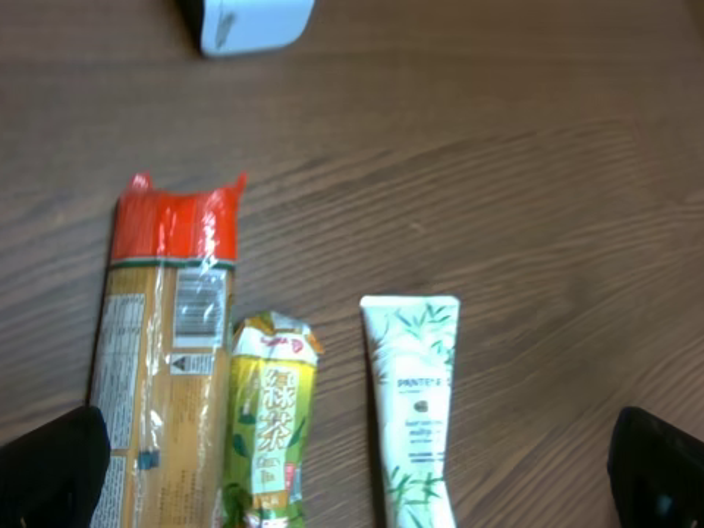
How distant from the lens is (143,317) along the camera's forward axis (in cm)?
25.7

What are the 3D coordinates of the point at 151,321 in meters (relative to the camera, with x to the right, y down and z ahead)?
(-0.108, 0.031, 0.256)

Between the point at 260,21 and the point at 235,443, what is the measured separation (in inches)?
11.43

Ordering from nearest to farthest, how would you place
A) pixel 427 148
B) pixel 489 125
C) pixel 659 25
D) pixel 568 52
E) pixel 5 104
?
pixel 5 104 < pixel 427 148 < pixel 489 125 < pixel 568 52 < pixel 659 25

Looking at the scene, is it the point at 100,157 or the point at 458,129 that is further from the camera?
the point at 458,129

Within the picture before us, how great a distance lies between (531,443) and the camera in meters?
0.41

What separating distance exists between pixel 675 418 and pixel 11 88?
2.189 feet

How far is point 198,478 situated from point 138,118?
237 mm

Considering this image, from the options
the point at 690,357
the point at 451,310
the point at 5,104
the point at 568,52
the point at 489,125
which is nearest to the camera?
the point at 5,104

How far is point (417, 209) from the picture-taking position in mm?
419

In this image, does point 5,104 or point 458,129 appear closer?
point 5,104

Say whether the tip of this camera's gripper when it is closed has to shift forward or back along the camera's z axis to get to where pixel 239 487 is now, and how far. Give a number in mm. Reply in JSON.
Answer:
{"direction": "forward", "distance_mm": 166}

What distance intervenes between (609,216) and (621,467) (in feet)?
1.71

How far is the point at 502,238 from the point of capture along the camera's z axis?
1.502 ft

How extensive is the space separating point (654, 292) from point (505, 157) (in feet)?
0.82

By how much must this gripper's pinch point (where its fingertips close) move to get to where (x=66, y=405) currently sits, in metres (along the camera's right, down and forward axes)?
(-0.160, 0.046, 0.172)

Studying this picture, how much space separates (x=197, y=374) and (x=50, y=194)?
14.9cm

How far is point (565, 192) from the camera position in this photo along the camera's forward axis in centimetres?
51.8

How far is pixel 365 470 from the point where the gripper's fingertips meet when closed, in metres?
0.27

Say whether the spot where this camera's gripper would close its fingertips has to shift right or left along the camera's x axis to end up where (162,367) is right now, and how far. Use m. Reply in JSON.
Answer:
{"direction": "left", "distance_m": 0.099}

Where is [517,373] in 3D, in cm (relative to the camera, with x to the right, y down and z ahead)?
(14.8, 9.8, 42.5)

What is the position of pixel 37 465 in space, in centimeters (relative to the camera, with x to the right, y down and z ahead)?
(-5.0, 3.2, 7.4)

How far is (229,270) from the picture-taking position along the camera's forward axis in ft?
0.90

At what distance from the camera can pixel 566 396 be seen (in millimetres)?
447

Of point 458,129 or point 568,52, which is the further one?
point 568,52

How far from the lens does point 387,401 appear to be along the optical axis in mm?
333

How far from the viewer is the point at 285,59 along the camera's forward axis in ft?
1.29
